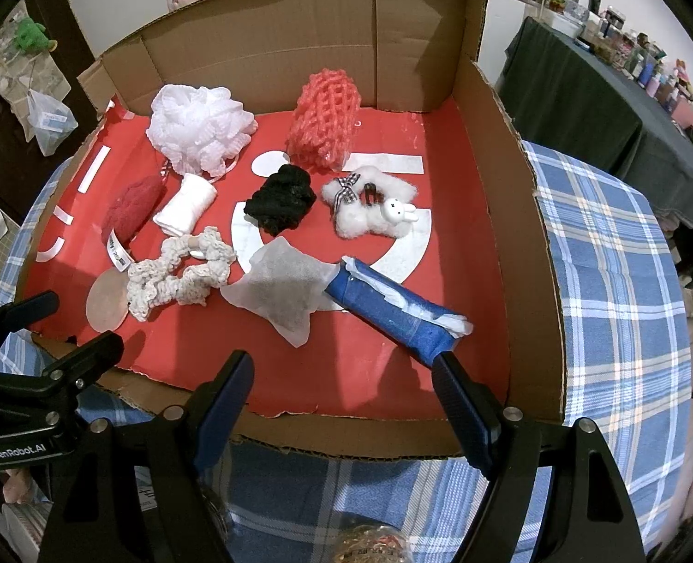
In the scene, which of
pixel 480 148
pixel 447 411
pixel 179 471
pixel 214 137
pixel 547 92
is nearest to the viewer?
pixel 179 471

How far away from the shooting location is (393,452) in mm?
96

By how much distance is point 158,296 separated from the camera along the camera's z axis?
5.58 inches

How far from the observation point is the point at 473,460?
0.068 metres

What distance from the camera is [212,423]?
7.0 cm

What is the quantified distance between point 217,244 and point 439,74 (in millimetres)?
222

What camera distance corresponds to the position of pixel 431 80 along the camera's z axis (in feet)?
0.636

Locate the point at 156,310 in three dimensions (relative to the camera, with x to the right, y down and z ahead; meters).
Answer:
(-0.130, 0.020, 0.163)

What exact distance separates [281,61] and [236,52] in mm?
43

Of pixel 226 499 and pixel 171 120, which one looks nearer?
pixel 226 499

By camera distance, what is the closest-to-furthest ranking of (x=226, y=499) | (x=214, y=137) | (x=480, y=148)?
(x=226, y=499) → (x=480, y=148) → (x=214, y=137)

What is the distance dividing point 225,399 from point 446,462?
0.391 feet

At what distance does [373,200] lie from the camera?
177 mm

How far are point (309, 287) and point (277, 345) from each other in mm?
37

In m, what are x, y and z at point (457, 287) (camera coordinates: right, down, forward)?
(0.065, 0.004, 0.157)

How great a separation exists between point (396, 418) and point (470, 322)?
2.53 inches

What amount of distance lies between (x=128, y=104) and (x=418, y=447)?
39.8cm

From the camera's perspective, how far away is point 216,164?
0.190 meters

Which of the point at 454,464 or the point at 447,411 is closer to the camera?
the point at 447,411

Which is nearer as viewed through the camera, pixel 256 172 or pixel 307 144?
pixel 307 144

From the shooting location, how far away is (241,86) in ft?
0.688

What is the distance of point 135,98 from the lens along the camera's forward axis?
0.649ft

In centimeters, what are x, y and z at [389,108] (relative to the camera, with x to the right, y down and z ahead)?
(4.0, -16.1, 22.8)
